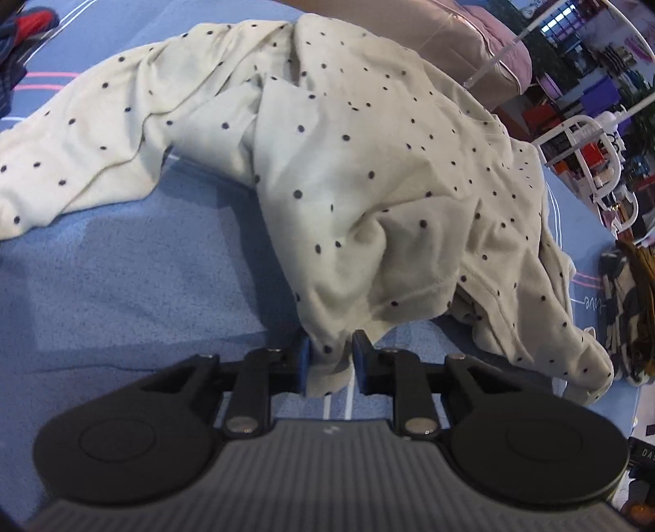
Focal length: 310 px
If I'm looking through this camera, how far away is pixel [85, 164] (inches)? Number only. 4.4
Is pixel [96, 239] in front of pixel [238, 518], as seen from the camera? Nope.
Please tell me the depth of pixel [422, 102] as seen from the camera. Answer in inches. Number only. 10.3
